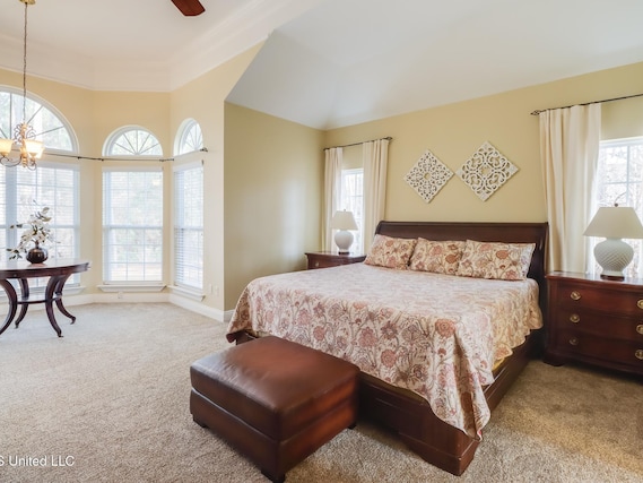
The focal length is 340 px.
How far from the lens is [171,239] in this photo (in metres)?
5.26

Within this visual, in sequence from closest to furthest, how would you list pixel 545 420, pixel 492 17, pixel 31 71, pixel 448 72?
pixel 545 420
pixel 492 17
pixel 448 72
pixel 31 71

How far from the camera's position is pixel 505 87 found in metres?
3.69

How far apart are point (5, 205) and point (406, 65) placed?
5.39m

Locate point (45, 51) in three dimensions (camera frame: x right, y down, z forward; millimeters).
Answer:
(-3648, -2519, 4679)

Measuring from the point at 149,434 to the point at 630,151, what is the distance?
449cm

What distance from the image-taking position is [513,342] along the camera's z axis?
7.84ft

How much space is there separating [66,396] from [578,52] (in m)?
5.19

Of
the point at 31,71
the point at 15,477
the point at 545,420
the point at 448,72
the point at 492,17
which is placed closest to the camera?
the point at 15,477

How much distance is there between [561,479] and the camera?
162cm

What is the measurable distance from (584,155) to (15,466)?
4.72 metres

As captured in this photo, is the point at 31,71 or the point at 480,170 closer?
the point at 480,170

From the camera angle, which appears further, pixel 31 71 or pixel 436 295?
pixel 31 71

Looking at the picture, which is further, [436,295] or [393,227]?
[393,227]

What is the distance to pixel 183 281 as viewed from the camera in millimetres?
5095

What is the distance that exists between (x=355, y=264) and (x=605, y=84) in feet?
10.1

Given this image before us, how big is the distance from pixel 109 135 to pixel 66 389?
393 cm

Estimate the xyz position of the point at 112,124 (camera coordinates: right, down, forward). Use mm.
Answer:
(-3092, -1728, 5188)

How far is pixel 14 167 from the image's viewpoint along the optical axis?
15.3 feet

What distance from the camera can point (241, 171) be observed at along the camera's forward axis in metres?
4.42

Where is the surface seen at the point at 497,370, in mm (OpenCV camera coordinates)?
(1157, 844, 2171)

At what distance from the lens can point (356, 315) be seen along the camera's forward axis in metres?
2.13

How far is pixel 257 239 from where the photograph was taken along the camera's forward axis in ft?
15.3
